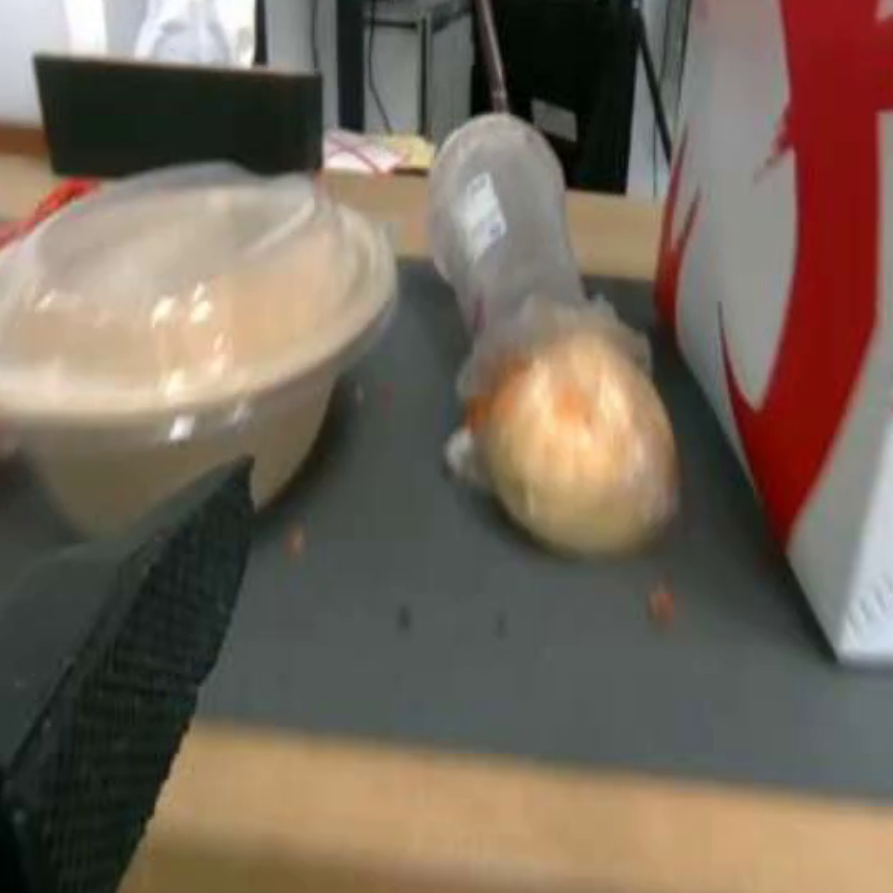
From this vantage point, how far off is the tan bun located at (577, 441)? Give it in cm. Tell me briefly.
The camera is separated from the tan bun located at (577, 441) by 30.4 centimeters.

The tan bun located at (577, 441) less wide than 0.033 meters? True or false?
false

